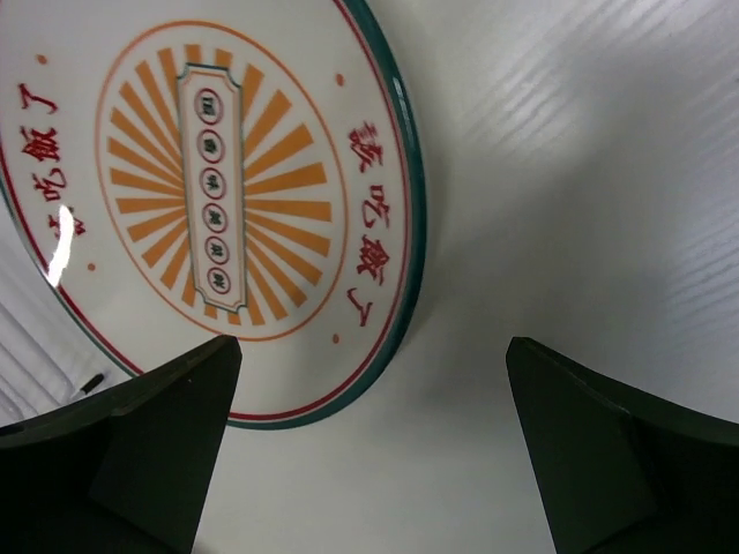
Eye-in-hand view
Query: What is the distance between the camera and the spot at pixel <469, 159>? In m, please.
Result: approx. 0.135 m
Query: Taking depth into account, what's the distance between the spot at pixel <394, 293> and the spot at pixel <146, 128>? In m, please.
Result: approx. 0.123 m
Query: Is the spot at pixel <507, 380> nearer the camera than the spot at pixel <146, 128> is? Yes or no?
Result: yes
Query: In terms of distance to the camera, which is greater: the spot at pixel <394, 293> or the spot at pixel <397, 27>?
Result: the spot at pixel <394, 293>
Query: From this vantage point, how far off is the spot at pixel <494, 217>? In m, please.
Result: approx. 0.139 m
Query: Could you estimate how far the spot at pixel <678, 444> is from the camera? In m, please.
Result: approx. 0.065 m
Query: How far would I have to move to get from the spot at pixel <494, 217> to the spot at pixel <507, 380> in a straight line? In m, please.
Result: approx. 0.058 m
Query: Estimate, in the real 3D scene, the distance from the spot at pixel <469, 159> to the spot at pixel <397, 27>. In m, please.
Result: approx. 0.043 m
